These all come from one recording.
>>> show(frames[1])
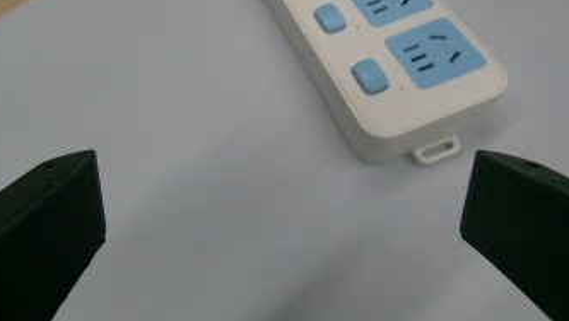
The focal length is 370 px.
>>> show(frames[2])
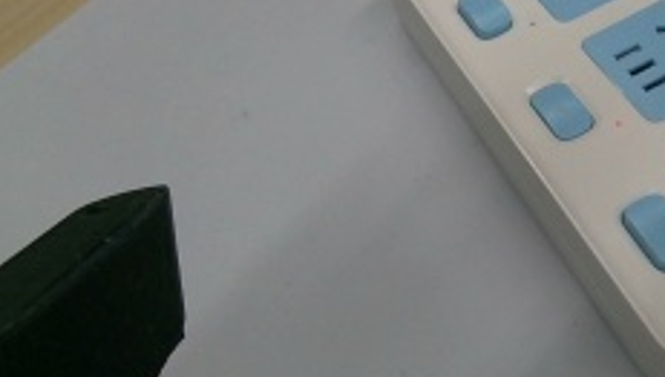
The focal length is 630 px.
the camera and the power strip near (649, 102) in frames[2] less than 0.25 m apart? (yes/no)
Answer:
Yes.
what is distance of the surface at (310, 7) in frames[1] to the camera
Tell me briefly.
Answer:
The depth is 0.20 m.
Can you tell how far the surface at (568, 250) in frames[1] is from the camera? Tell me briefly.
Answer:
Around 0.07 m.
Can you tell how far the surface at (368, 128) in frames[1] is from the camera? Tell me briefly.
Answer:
Somewhere near 0.17 m.
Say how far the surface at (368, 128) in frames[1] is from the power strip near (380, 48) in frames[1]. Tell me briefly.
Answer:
The distance is about 0.05 m.
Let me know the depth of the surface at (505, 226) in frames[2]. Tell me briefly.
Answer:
It's 0.18 m away.
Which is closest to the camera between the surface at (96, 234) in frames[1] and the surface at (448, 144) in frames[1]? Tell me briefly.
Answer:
I'd say the surface at (96, 234) in frames[1].
